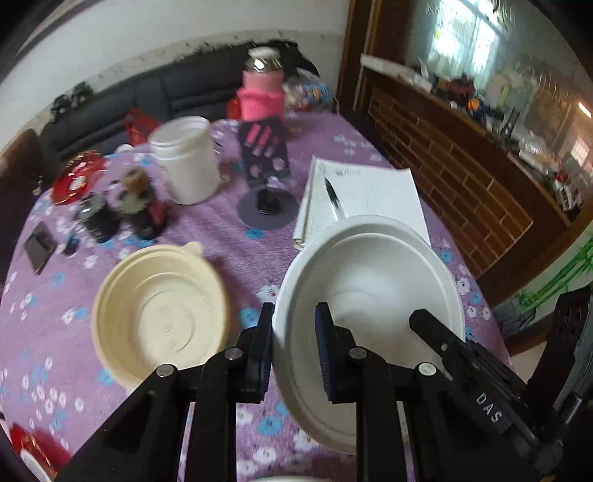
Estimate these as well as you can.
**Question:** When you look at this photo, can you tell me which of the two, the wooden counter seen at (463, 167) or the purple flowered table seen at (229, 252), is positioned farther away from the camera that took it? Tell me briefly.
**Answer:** The wooden counter.

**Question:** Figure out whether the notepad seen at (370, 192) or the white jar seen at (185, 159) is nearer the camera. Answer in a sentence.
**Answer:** That would be the white jar.

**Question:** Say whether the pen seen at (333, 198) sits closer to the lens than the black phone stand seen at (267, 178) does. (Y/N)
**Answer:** N

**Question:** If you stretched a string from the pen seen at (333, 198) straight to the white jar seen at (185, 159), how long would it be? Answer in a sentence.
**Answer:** It comes to 20.5 centimeters.

